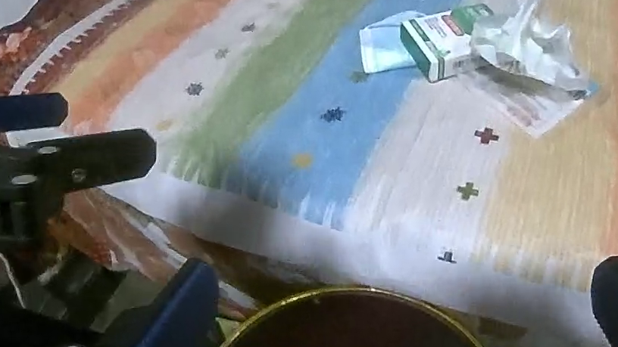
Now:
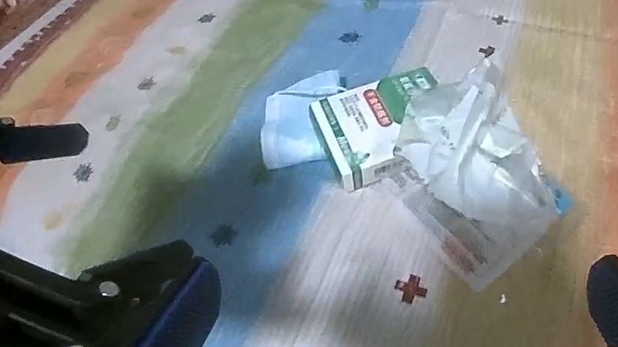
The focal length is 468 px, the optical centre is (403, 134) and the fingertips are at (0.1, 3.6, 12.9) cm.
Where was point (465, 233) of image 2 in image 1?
[523, 101]
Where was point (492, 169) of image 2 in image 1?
[541, 52]
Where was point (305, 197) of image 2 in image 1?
[398, 88]
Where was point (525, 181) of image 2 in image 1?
[565, 61]
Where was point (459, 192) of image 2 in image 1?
[518, 64]
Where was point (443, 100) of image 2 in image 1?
[499, 20]
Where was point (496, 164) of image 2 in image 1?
[543, 48]
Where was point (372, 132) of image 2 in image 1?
[450, 39]
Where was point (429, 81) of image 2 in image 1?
[488, 11]
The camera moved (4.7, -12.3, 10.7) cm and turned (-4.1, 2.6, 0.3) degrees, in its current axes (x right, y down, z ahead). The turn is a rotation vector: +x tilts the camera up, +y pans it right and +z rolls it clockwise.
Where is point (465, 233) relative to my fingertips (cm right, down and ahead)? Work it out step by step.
Match in image 1: (523, 101)
Lens distortion: small
Without the rotation = (523, 101) rotated by (4.1, -2.6, -0.3) degrees = (501, 67)
Disparity in y = 67 − 233 = -166 px
Pixels from centre = 67 − 134 = -67 px
Depth = (focal length × move down − pixels from centre × move ahead) ÷ disparity = (468 × (-12.3) − (-67) × 10.7) ÷ (-166) = (-5756.4 − (-716.9)) ÷ (-166) = -5039.5 ÷ (-166) = 30.4 cm
Right of the camera ≈ 4.1 cm
Down from the camera ≈ 6.6 cm
Offset = (right, down, depth) − fingertips = (4.1, 6.6, 30.4) − (0.1, 3.6, 12.9) = (4.0, 3.0, 17.5) cm
If I closed now, would that point be between the fingertips? no
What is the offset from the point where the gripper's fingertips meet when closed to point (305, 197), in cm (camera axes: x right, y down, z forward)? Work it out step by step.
Match in image 1: (398, 88)
Lens distortion: small
Without the rotation = (398, 88) rotated by (4.1, -2.6, -0.3) degrees = (376, 54)
Disparity in y = 54 − 197 = -143 px
Pixels from centre = 54 − 134 = -80 px
Depth = (focal length × move down − pixels from centre × move ahead) ÷ disparity = (468 × (-12.3) − (-80) × 10.7) ÷ (-143) = (-5756.4 − (-856)) ÷ (-143) = -4900.4 ÷ (-143) = 34.3 cm
Right of the camera ≈ -7.4 cm
Down from the camera ≈ 4.7 cm
Offset = (right, down, depth) − fingertips = (-7.4, 4.7, 34.3) − (0.1, 3.6, 12.9) = (-7.5, 1.1, 21.4) cm
If I closed now, would that point be between the fingertips? no
